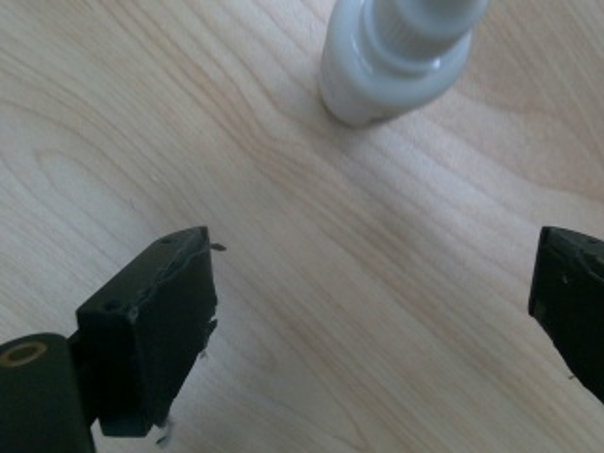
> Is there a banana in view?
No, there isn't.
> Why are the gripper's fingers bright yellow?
They aren't yellow; they're black.
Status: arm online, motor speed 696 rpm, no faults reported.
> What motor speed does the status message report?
The reported motor speed is 696 rpm.
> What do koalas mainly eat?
Koalas mainly eat eucalyptus leaves.
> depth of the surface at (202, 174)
Seen from the camera, the surface at (202, 174) lies at a depth of 5.3 inches.
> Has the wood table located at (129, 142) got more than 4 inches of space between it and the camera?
Yep.
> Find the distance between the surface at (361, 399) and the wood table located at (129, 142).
Measured in 3D, the distance from the surface at (361, 399) to the wood table located at (129, 142) is 4.6 inches.
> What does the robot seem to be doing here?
Probably reaching to pick something up.
